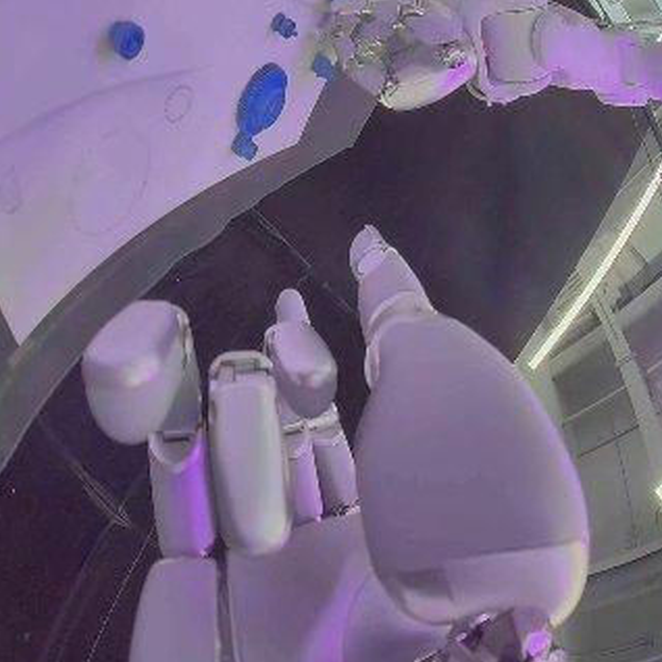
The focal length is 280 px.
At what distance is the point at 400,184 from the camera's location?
3.254ft

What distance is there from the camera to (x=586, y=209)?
904 millimetres

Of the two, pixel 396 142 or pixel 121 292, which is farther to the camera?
pixel 396 142

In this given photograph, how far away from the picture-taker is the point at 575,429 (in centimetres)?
198.0

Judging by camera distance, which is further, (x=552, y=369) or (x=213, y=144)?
(x=552, y=369)

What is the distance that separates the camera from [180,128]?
0.581ft

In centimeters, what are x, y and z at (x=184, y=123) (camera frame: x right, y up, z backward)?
(-11.4, 12.4, -17.8)

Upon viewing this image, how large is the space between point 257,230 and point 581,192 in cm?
139.0

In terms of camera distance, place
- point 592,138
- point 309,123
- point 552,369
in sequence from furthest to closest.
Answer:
point 552,369
point 592,138
point 309,123

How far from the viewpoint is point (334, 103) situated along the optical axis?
42.6 cm

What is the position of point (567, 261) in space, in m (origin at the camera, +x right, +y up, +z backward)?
(1.090, 0.280, -0.996)

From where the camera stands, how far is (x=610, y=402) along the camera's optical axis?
1736 mm

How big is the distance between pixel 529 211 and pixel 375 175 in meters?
0.67

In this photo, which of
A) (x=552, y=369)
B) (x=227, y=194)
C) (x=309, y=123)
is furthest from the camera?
(x=552, y=369)

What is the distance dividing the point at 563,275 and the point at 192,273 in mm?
1494

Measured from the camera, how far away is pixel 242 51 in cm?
17.5

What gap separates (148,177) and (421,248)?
40.72 inches

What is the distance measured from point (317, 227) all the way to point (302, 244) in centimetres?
7.7

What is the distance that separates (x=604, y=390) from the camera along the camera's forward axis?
1822mm

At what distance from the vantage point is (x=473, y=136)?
89.4 cm

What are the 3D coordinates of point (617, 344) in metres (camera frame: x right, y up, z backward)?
(2.523, -0.064, -1.651)

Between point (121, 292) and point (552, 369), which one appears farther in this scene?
point (552, 369)

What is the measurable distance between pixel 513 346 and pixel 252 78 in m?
1.37
